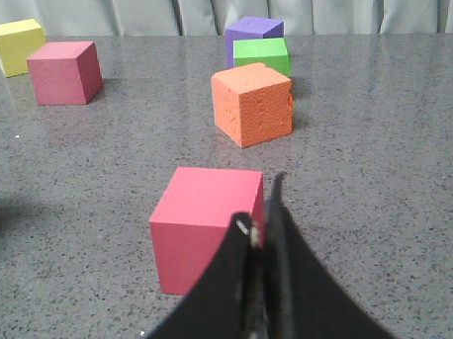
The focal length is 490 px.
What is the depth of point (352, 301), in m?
0.076
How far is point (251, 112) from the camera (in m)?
0.468
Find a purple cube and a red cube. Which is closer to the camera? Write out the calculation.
Purple cube: at (249, 27), depth ≈ 64.5 cm
Red cube: at (64, 71), depth ≈ 57.1 cm
Compare the depths: 57.1 < 64.5
Answer: red cube
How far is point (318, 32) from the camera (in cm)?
79.1
